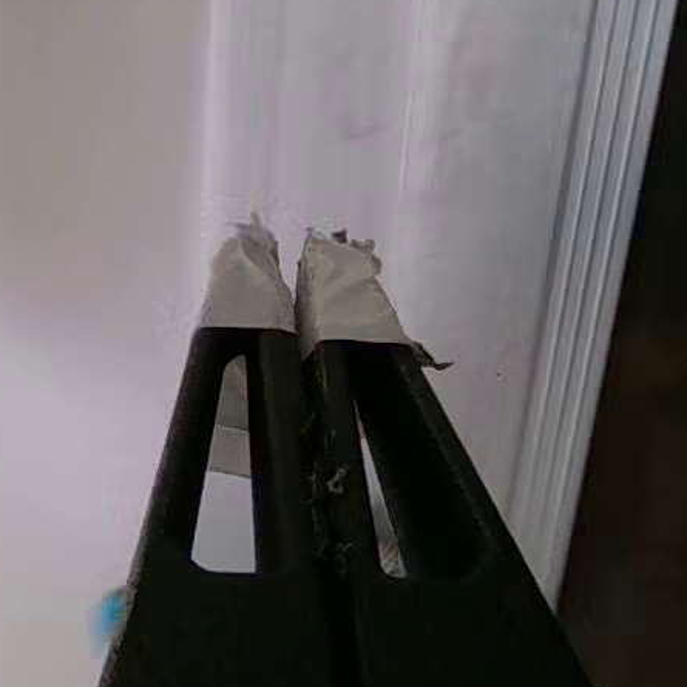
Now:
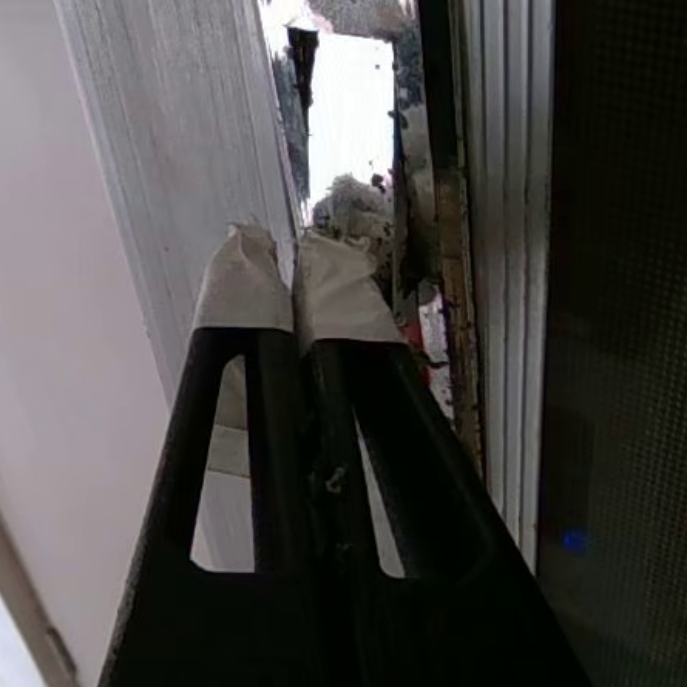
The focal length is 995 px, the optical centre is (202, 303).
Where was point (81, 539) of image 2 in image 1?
out of view
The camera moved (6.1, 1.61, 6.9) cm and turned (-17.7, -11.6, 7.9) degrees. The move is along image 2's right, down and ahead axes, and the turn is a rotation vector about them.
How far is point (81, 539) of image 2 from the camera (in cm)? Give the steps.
Same point in image 1: out of view, so can't triangulate
Depth ≈ 91.0 cm
